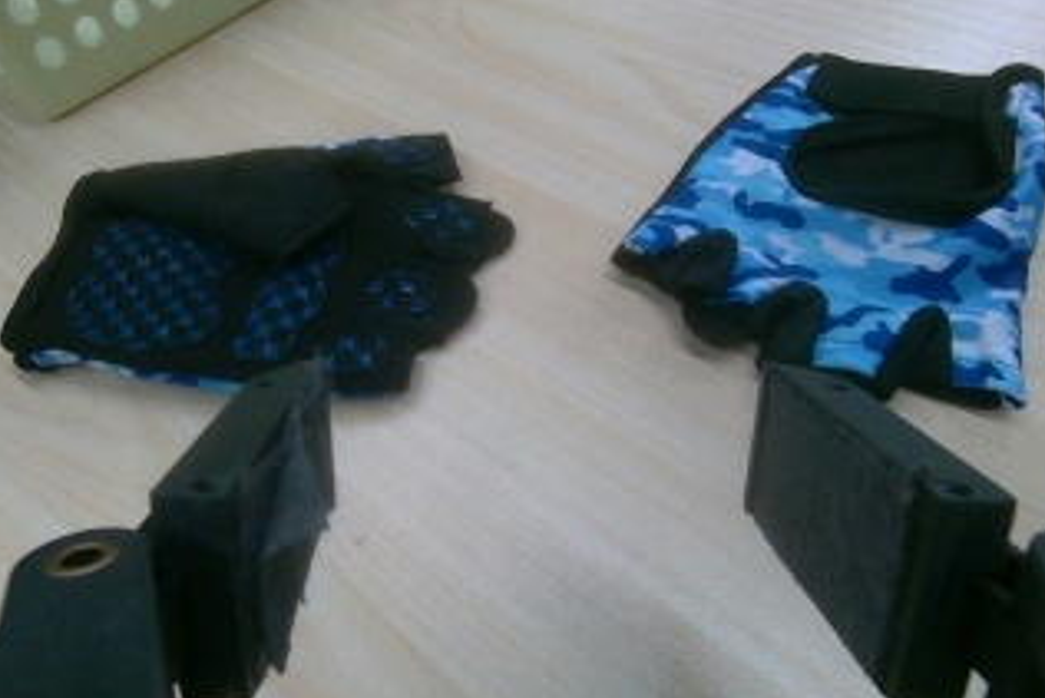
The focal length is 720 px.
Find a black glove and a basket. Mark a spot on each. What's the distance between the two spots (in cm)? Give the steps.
Black glove: pixel (256, 269), depth ≈ 18.6 cm
Basket: pixel (74, 21), depth ≈ 24.1 cm
Difference across the image ≈ 12.0 cm
Depth difference = 24.1 - 18.6 = 5.5 cm
Straight-line distance = sqrt(difference across the image^2 + depth difference^2) = sqrt(12.0^2 + 5.5^2) = 13.2 cm
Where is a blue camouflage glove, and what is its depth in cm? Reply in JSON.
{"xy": [861, 226], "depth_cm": 17.4}
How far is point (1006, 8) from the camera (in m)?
0.240
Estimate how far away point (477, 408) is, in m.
0.167
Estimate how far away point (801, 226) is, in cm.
17.7
